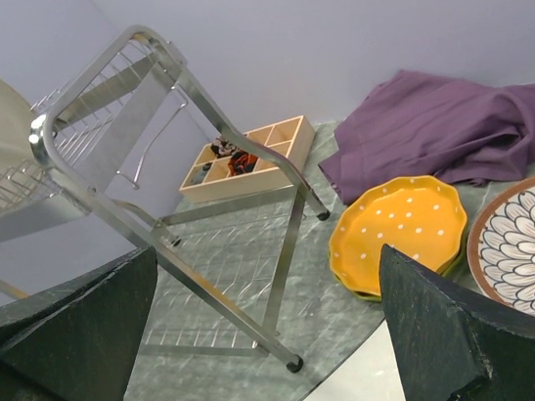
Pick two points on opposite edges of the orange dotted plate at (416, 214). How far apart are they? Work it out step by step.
Real span ≈ 19.2 cm
Edge pixels: (329, 261), (462, 207)
Span in the image = sqrt((462 - 329)^2 + (261 - 207)^2) = 144 px
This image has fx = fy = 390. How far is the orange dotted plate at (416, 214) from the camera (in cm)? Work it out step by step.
Distance = focal length * real span / span in the image = 390 * 19.2 / 144 = 52.0 cm
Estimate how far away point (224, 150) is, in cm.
91.0
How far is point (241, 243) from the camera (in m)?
0.754
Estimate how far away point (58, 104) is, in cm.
30.5
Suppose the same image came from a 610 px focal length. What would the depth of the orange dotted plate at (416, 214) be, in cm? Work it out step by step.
Distance = focal length * real span / span in the image = 610 * 19.2 / 144 = 81.3 cm
